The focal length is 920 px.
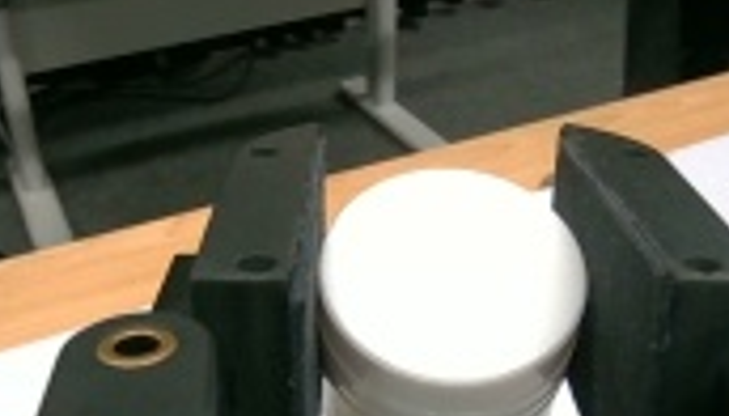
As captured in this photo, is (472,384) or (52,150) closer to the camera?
(472,384)

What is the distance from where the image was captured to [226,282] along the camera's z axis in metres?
0.07

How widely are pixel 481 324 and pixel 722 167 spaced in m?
0.48

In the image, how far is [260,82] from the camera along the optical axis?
7.258 feet

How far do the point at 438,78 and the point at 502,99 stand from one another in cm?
18.6

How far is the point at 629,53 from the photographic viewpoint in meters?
1.59

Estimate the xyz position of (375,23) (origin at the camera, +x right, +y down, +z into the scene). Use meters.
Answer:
(0.022, -0.379, 1.919)

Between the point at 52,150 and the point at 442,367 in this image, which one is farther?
the point at 52,150

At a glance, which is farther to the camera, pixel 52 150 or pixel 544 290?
pixel 52 150

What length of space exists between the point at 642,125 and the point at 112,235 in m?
0.35

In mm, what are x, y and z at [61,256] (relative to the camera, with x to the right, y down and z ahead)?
(-163, 27, 497)

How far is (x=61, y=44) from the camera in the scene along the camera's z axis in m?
1.70

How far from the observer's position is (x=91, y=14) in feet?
5.58

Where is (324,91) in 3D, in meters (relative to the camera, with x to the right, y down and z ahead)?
(-0.093, -0.269, 2.157)

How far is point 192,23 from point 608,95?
0.93m

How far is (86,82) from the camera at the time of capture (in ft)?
7.08

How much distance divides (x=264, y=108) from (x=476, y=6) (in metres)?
0.80

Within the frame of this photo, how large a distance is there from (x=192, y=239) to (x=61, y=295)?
0.251 ft

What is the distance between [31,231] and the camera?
1.68m

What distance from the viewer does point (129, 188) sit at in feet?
5.90

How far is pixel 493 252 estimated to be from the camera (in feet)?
0.29
